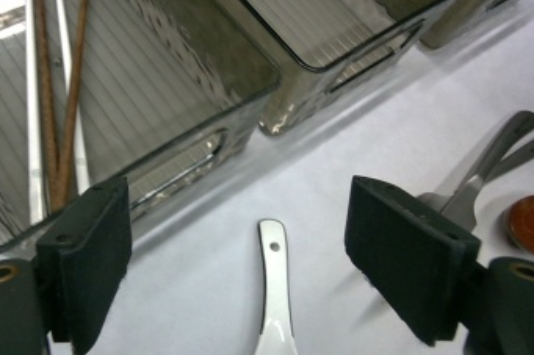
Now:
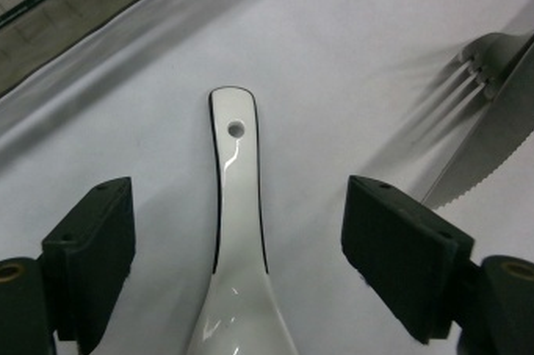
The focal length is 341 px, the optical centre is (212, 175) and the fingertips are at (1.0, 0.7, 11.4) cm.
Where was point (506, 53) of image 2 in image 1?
[436, 207]
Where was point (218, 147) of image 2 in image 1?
[264, 256]
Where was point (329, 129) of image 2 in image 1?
[329, 247]
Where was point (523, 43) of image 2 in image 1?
[446, 201]
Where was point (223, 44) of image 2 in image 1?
[265, 192]
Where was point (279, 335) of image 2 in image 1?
out of view
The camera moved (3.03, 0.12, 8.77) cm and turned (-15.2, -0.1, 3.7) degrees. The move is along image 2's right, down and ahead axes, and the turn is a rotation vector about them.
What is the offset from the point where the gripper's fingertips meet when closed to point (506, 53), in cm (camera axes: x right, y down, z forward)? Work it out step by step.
Match in image 1: (436, 207)
Lens distortion: small
Corrected for the turn = (436, 207) rotated by (15.2, 0.1, -3.7) degrees = (439, 101)
Parallax in x = 439 - 506 = -67 px
Pixels from centre = 439 - 212 = 227 px
Depth = (focal length * move right - pixels from centre * move ahead) / parallax = (341 * 3.03 - 227 * 8.77) / (-67) = (1033.23 - 1990.79) / (-67) = -957.56 / (-67) = 14.3 cm
Right of the camera: about 12.5 cm
Down from the camera: about -5.2 cm
Offset = (right, down, depth) - fingertips = (12.5, -5.2, 14.3) - (1.0, 0.7, 11.4) = (11.5, -5.9, 2.9) cm
Is that point where the fingertips would close? no
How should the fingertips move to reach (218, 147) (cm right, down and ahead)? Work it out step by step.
Match in image 1: (264, 256)
Lens distortion: small
Corrected for the turn = (264, 256) rotated by (15.2, 0.1, -3.7) degrees = (265, 161)
Parallax in x = 265 - 218 = 47 px
Pixels from centre = 265 - 212 = 53 px
Depth = (focal length * move right - pixels from centre * move ahead) / parallax = (341 * 3.03 - 53 * 8.77) / 47 = (1033.23 - 464.81) / 47 = 568.42 / 47 = 12.1 cm
Right of the camera = (x - centre x) * depth / focal length = (218 - 212) * 12.1 / 341 = 0.2 cm
Down from the camera = (y - centre y) * depth / focal length = (147 - 175) * 12.1 / 341 = -1.0 cm
Offset = (right, down, depth) - fingertips = (0.2, -1.0, 12.1) - (1.0, 0.7, 11.4) = (-0.8, -1.7, 0.7) cm
Is that point where the fingertips would close? maybe
